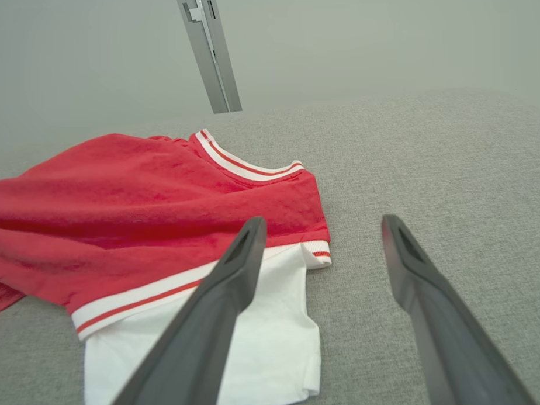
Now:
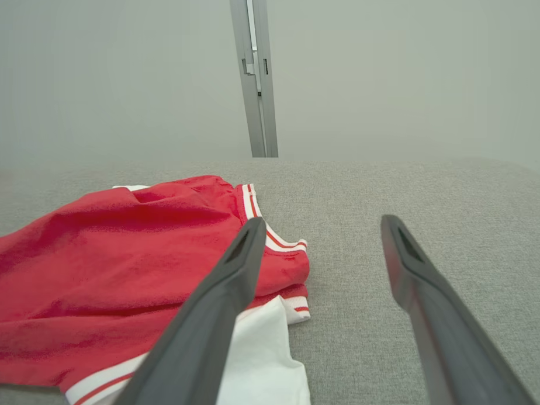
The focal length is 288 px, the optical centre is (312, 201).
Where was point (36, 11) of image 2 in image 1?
out of view
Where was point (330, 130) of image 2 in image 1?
[295, 77]
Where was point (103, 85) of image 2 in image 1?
[33, 55]
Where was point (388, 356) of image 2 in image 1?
[359, 310]
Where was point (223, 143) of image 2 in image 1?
[181, 105]
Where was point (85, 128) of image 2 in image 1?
[24, 108]
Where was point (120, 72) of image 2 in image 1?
[48, 37]
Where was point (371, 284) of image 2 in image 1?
[339, 234]
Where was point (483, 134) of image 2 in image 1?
[459, 65]
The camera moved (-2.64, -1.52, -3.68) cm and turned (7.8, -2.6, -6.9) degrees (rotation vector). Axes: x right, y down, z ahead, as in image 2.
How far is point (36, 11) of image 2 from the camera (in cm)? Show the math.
Same point in image 1: out of view, so can't triangulate
Estimated depth ≈ 66.0 cm
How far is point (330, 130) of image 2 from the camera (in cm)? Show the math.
Same point in image 1: (295, 77)
Lens distortion: small
With the camera's turn undone = (295, 77) rotated by (-7.8, 2.6, 6.9) degrees = (321, 121)
Parallax in x = 321 - 330 = -9 px, too small to triangulate
Estimated depth ≈ 78.7 cm
